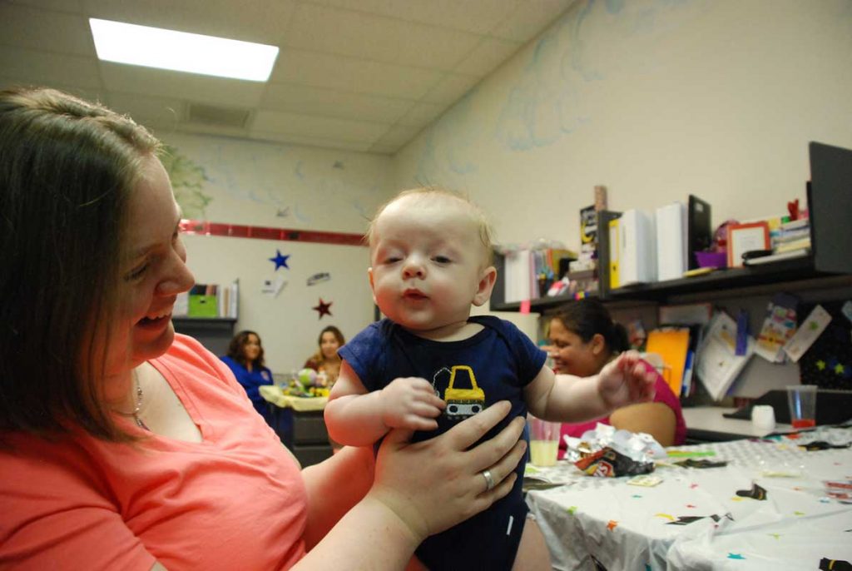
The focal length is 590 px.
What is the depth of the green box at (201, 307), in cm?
629.3
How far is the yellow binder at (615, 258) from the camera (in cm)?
325.6
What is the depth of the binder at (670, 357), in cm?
319.1
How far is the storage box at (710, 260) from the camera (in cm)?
275.4
